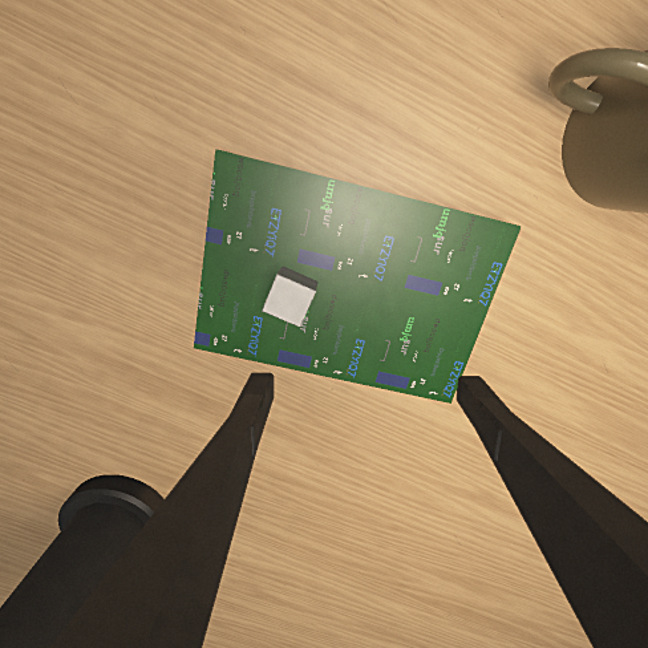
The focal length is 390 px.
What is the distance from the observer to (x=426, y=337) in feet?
0.836

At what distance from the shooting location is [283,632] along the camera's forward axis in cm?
39.9

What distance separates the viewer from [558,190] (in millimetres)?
245

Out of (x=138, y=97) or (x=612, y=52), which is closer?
(x=612, y=52)

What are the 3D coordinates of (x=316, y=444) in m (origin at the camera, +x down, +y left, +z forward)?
(0.099, 0.005, 0.317)

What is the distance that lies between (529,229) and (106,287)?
0.948 feet

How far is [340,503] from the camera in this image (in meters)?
0.338

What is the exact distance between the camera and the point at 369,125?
9.34 inches

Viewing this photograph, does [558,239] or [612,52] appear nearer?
[612,52]

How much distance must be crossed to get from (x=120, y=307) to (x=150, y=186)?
0.289ft

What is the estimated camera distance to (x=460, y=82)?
0.228 metres

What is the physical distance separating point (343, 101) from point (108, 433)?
302mm

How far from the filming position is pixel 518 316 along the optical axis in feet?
0.898

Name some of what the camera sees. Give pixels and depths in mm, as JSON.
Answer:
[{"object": "book", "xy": [365, 268], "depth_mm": 241}, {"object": "mug", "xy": [638, 126], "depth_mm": 175}, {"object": "block", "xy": [290, 296], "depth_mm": 224}]

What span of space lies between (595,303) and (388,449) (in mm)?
186

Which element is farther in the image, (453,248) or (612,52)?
(453,248)

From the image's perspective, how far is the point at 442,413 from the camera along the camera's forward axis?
30.3 centimetres

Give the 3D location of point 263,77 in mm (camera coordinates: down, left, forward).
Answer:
(-142, 34, 231)
